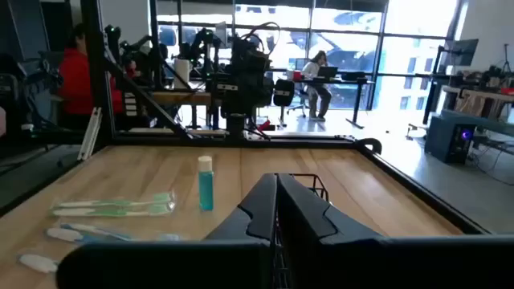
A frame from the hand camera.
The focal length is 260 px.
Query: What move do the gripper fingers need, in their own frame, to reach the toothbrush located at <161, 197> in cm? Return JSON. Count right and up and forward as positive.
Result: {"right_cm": -18.3, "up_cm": -20.5, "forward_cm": 30.9}
